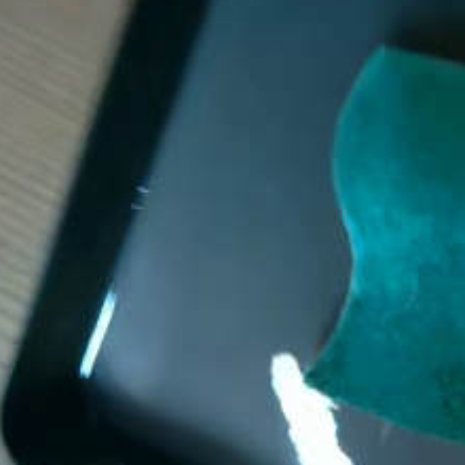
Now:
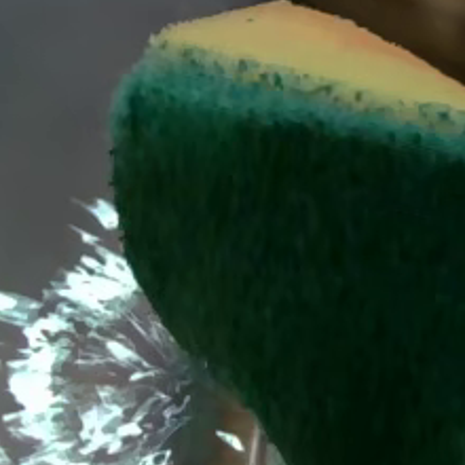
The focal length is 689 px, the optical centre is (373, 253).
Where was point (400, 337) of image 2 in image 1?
moved
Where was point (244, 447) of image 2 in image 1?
out of view
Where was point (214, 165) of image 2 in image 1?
moved
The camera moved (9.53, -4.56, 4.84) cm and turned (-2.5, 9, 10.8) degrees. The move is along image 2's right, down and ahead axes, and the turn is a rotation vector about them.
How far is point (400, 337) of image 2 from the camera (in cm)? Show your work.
In image 1: it moved, so can't triangulate
Depth ≈ 6.5 cm
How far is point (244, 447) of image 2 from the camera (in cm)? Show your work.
In image 1: out of view, so can't triangulate
Depth ≈ 20.8 cm
